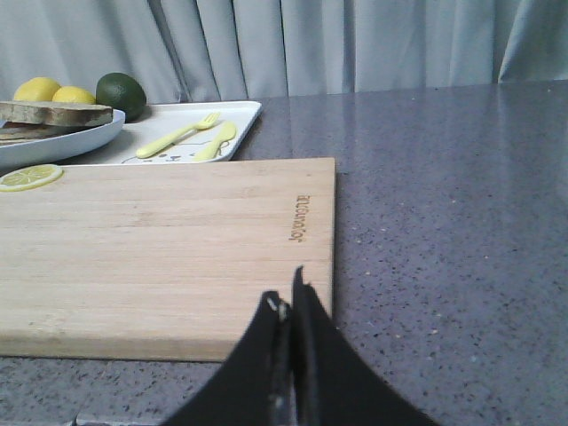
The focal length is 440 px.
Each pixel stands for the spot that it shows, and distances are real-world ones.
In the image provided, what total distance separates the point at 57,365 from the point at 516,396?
8.51 inches

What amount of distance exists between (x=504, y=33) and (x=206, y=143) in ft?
1.651

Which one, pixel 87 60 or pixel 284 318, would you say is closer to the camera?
pixel 284 318

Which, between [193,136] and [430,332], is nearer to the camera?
[430,332]

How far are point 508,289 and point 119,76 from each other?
590 mm

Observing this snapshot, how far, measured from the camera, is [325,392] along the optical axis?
6.8 cm

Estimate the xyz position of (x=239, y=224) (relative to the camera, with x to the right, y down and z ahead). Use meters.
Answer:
(-0.030, 0.015, 0.307)

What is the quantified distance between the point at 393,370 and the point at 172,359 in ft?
0.350

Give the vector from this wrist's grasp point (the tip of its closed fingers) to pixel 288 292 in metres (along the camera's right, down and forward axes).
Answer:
(0.001, 0.016, 0.117)

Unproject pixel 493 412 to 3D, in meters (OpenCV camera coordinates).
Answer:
(0.086, 0.085, 0.179)

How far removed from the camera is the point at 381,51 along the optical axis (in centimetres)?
70.7

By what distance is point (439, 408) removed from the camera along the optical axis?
7.19 inches

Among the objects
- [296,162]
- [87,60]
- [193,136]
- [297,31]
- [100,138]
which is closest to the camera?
[296,162]

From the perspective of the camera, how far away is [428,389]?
0.192 metres

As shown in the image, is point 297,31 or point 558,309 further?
point 297,31

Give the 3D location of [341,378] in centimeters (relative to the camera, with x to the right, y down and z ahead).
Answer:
(1.0, 2.9, 7.3)

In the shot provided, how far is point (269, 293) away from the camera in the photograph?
110mm

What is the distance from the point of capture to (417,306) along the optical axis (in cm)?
24.1

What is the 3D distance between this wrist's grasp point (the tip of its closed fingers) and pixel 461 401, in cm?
11.2

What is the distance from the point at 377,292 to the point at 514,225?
0.126 metres

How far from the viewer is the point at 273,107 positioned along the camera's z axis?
2.252 feet

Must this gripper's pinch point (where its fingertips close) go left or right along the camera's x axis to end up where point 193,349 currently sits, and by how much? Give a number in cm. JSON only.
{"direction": "left", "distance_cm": 4.5}

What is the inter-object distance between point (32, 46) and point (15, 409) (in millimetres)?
741

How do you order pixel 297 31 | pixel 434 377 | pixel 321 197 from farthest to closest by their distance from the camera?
pixel 297 31 > pixel 321 197 > pixel 434 377

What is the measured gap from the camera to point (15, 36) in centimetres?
76.0

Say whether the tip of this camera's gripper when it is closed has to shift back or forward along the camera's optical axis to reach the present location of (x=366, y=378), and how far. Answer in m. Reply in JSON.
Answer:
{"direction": "back", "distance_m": 0.044}

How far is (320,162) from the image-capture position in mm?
403
